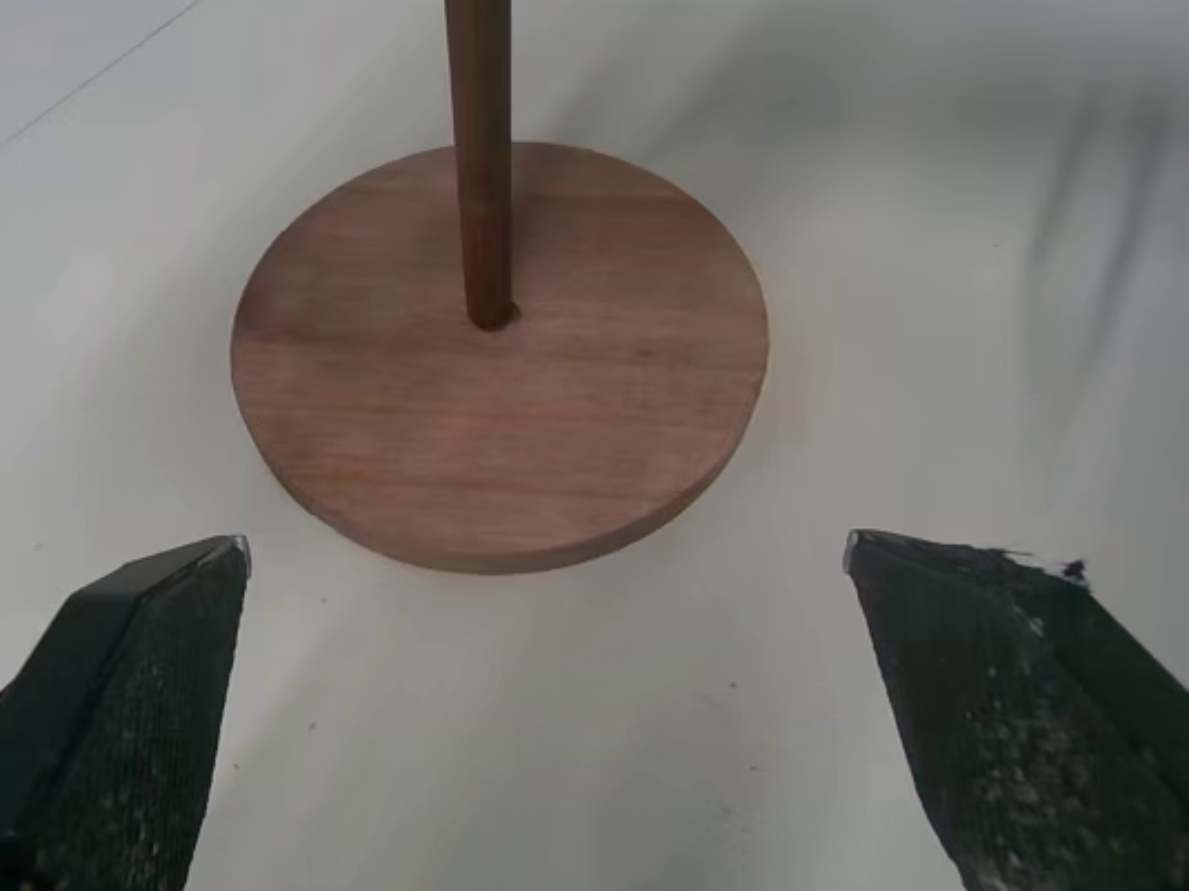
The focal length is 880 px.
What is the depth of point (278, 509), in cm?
21.1
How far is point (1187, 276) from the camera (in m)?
0.233
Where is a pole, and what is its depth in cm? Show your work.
Pixel: (481, 163)
Endpoints: (457, 139), (510, 138)
Size in the image = sqrt((510 - 457)**2 + (139 - 138)**2) = 53 px
Real size ~ 1.1 cm
Depth = focal length * real size / size in the image = 880 * 1.1 / 53 = 18.3 cm
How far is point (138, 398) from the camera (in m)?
0.231
